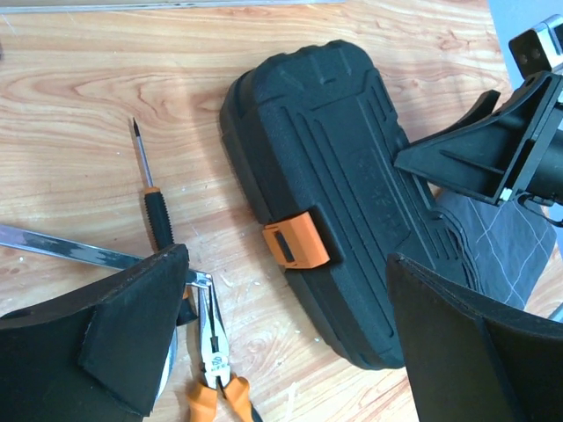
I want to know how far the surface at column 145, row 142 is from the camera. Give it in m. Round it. 0.24 m.
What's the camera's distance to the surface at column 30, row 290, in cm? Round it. 19 cm.
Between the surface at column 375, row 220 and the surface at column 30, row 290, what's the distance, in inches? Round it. 9 in.
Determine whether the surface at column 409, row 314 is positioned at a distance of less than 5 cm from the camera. No.
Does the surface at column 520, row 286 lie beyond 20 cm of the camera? Yes.
